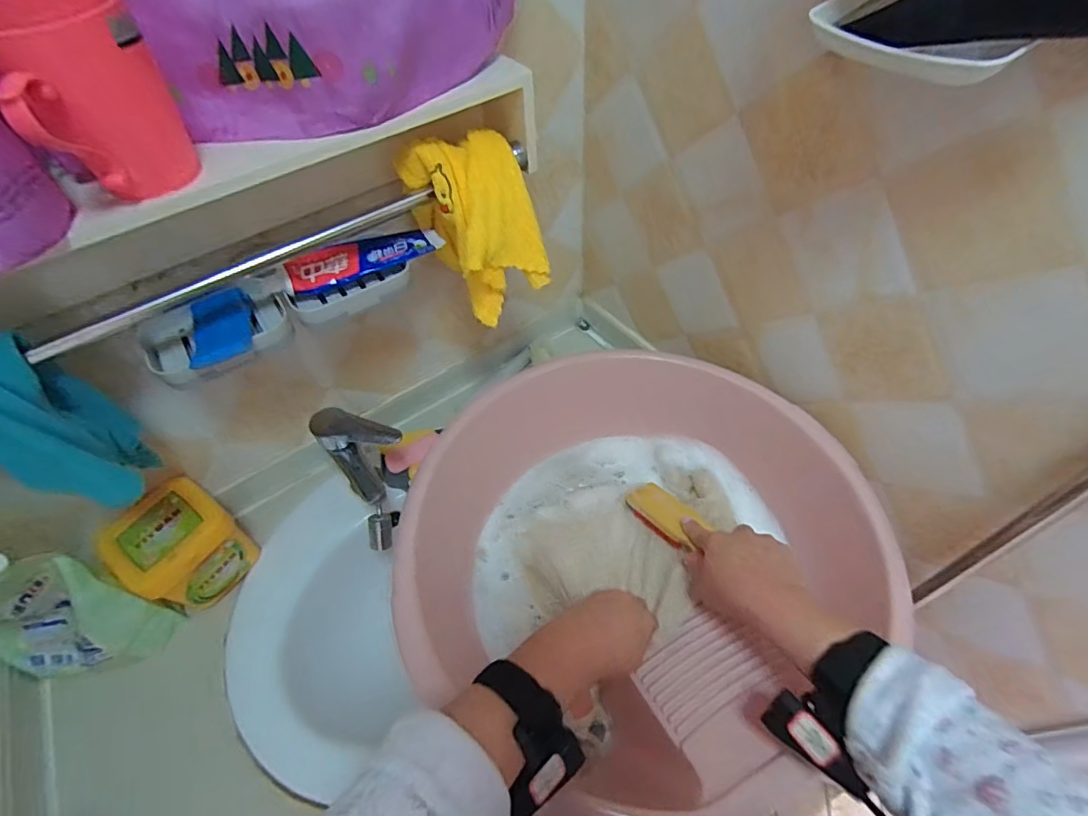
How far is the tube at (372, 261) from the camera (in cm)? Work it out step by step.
Endpoints: (286, 282), (436, 233)
True span ≈ 16.6 cm
Apparent span = √((436 - 286)² + (282 - 233)²) = 158 px
Focal length ≈ 520 px
Depth = focal length · true span / apparent span = 520 · 16.6 / 158 = 54.6 cm
